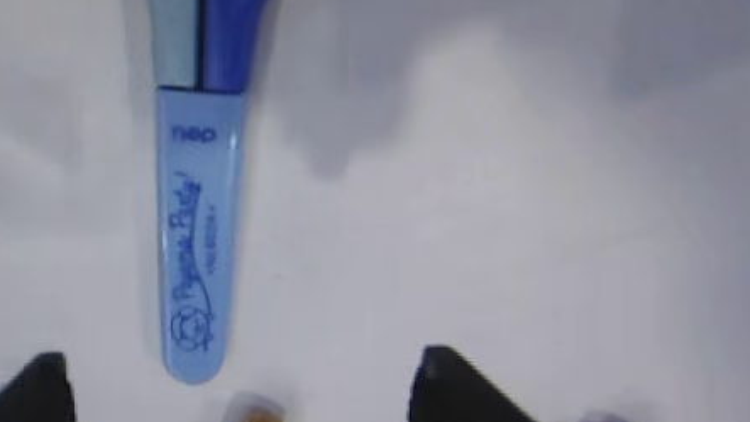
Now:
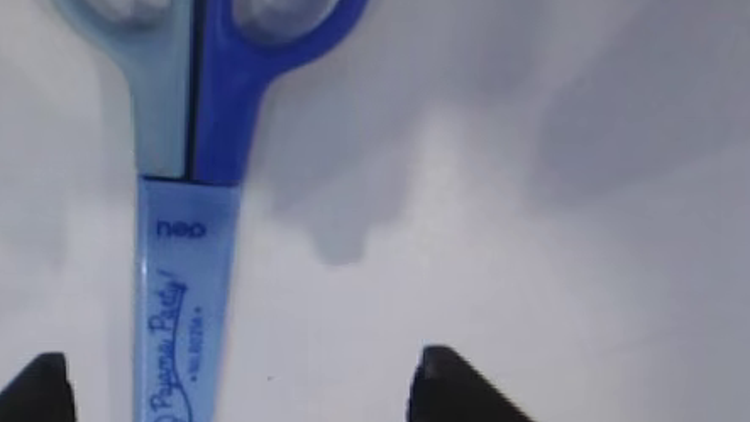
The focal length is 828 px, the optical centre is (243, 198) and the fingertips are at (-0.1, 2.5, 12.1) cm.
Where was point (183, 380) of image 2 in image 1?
[201, 273]
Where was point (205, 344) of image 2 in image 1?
[220, 240]
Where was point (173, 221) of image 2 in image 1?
[187, 126]
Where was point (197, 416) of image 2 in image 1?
[215, 307]
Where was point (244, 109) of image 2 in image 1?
[246, 24]
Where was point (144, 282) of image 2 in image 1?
[164, 181]
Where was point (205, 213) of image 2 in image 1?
[215, 119]
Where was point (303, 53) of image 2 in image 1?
out of view
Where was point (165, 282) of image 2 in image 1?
[181, 182]
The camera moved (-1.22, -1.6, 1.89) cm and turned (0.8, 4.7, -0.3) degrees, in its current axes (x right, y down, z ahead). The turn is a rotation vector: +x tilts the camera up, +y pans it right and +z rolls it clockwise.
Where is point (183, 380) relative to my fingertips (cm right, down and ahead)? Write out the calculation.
Same point in image 1: (201, 273)
Lens distortion: small
Corrected for the turn = (201, 273) rotated by (-0.8, -4.7, 0.3) degrees = (132, 285)
Disparity in y = 285 - 380 = -95 px
Pixels from centre = 285 - 198 = 87 px
Depth = (focal length × move down - pixels from centre × move ahead) / disparity = (828 × (-1.6) - 87 × 1.89) / (-95) = (-1324.8 - 164.43) / (-95) = -1489.23 / (-95) = 15.7 cm
Right of the camera = (x - centre x) × depth / focal length = (183 - 243) × 15.7 / 828 = -1.1 cm
Down from the camera = (y - centre y) × depth / focal length = (380 - 198) × 15.7 / 828 = 3.5 cm
From the fingertips = (right, down, depth) - fingertips = (-1.1, 3.5, 15.7) - (-0.1, 2.5, 12.1) = (-1.0, 1.0, 3.6) cm
Is that point where the fingertips would close? no
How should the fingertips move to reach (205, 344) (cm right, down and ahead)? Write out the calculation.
Same point in image 1: (220, 240)
Lens distortion: small
Corrected for the turn = (220, 240) rotated by (-0.8, -4.7, 0.3) degrees = (151, 252)
Disparity in y = 252 - 344 = -92 px
Pixels from centre = 252 - 198 = 54 px
Depth = (focal length × move down - pixels from centre × move ahead) / disparity = (828 × (-1.6) - 54 × 1.89) / (-92) = (-1324.8 - 102.06) / (-92) = -1426.86 / (-92) = 15.5 cm
Right of the camera = (x - centre x) × depth / focal length = (205 - 243) × 15.5 / 828 = -0.7 cm
Down from the camera = (y - centre y) × depth / focal length = (344 - 198) × 15.5 / 828 = 2.7 cm
From the fingertips = (right, down, depth) - fingertips = (-0.7, 2.7, 15.5) - (-0.1, 2.5, 12.1) = (-0.6, 0.2, 3.4) cm
Is that point where the fingertips would close? no
